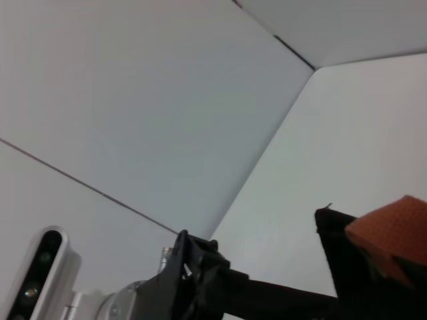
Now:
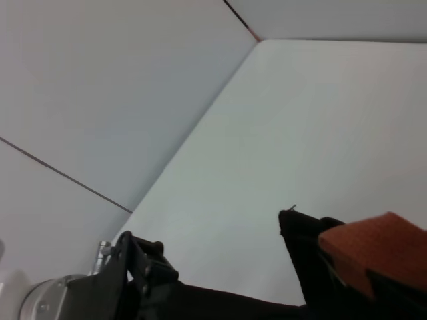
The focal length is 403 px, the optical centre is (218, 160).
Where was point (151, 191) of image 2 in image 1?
[218, 224]
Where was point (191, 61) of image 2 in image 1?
[249, 96]
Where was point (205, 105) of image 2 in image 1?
[266, 136]
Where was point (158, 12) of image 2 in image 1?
[214, 55]
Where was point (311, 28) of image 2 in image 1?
[364, 49]
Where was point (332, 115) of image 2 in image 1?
[391, 131]
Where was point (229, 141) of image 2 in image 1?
[290, 168]
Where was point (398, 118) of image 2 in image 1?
out of view
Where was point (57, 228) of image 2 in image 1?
[134, 263]
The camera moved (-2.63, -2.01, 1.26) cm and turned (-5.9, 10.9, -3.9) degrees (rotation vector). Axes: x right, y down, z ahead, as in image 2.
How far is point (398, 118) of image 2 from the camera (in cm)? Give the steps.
Same point in image 1: out of view, so can't triangulate
Estimated depth ≈ 44.7 cm
